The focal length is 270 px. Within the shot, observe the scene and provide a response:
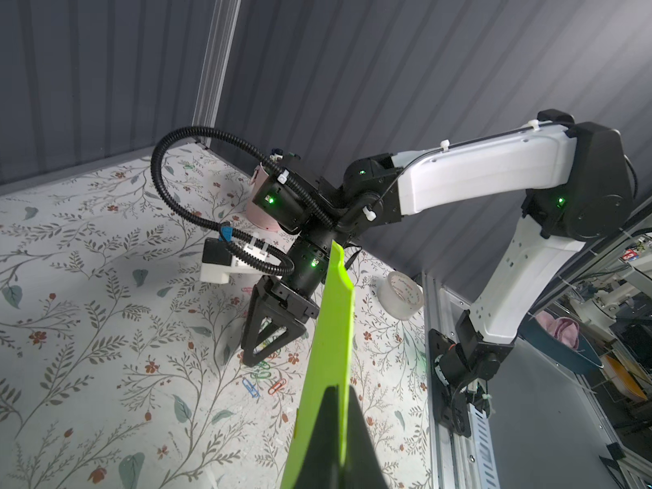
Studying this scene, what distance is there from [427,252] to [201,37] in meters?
0.742

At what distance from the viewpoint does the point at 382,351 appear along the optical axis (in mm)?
512

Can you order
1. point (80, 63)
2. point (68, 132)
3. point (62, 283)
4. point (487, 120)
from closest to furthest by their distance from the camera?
1. point (62, 283)
2. point (80, 63)
3. point (68, 132)
4. point (487, 120)

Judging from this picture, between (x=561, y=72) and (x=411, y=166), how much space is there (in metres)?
0.486

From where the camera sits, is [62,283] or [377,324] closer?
[62,283]

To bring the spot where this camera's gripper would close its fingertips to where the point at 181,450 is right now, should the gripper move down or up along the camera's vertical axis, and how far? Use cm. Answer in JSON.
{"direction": "down", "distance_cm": 15.1}

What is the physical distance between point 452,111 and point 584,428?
760 mm

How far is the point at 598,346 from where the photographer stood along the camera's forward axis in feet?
3.526

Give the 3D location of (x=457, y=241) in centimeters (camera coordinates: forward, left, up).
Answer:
(73.0, -35.9, 0.8)

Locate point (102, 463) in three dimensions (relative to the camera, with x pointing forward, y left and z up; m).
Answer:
(0.264, 0.207, -0.191)

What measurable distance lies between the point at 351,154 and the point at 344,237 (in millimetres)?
422

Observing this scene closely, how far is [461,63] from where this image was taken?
554 millimetres

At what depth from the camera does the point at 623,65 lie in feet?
1.600

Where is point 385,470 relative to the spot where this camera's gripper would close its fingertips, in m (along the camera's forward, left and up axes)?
(0.272, -0.077, -0.236)

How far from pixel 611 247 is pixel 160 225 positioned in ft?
3.097

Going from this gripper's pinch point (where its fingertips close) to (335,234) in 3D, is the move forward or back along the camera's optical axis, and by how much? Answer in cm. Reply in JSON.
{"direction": "forward", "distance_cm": 23.9}

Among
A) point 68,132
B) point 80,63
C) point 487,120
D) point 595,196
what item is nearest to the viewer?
point 595,196

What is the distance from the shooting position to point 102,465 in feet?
0.862

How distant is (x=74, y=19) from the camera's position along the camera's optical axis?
15.88 inches

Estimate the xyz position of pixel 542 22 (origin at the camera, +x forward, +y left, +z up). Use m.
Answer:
(0.493, -0.404, 0.389)

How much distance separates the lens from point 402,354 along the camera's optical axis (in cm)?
53.1

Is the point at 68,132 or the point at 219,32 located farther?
the point at 219,32

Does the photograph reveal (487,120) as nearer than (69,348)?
No

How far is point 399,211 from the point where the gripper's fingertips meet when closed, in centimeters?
25.1

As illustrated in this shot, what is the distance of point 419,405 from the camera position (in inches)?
18.32

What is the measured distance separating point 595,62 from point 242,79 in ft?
2.450

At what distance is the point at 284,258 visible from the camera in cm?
31.8
